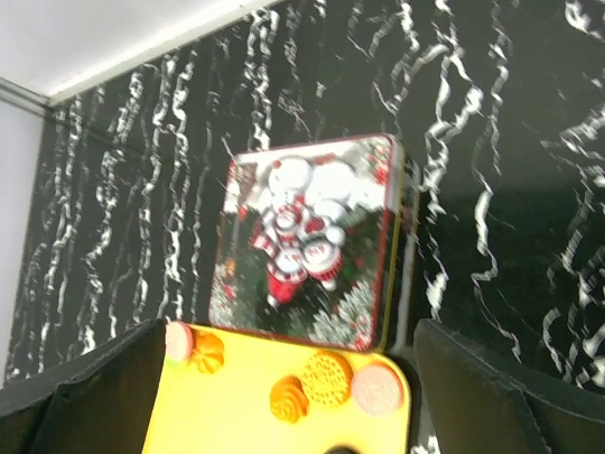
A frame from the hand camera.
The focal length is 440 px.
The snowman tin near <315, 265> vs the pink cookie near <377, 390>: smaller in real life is the pink cookie.
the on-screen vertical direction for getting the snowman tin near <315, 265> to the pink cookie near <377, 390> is down
